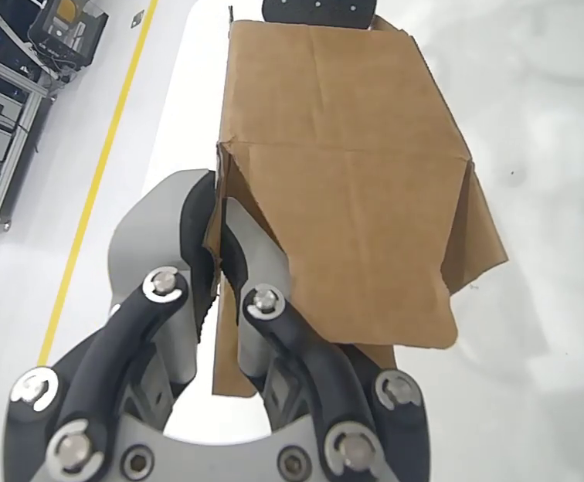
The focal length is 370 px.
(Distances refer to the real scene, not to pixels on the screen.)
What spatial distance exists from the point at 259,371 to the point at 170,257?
34mm

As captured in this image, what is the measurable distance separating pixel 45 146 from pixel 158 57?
1269mm

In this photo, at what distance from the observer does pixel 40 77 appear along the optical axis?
252.7 centimetres

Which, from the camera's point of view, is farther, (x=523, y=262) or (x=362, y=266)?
(x=523, y=262)

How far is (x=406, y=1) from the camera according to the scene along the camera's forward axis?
40.2 centimetres

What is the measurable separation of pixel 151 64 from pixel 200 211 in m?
2.227

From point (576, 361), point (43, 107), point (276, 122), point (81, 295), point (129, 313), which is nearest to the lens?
point (129, 313)

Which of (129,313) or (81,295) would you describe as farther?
(81,295)

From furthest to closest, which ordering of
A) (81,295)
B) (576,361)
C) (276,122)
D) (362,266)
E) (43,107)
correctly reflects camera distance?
(43,107) → (81,295) → (576,361) → (276,122) → (362,266)

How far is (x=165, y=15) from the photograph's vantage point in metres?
2.003

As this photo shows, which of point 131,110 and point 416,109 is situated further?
point 131,110

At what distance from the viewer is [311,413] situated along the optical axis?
0.070 metres

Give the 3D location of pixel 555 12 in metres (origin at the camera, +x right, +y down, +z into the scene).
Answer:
(0.225, -0.193, 0.325)

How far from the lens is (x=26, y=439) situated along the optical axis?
5.8 centimetres

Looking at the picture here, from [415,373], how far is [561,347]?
3.84 inches

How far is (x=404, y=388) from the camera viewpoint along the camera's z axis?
0.264ft

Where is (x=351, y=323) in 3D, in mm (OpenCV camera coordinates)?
(13, 19, 92)

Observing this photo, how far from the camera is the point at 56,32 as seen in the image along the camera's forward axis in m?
2.197

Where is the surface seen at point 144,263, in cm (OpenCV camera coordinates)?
(-3.5, 0.6, 8.5)

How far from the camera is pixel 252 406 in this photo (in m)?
0.377

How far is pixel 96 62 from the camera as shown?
237.2 cm

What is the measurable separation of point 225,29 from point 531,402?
1.960 feet

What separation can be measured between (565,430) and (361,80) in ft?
0.862
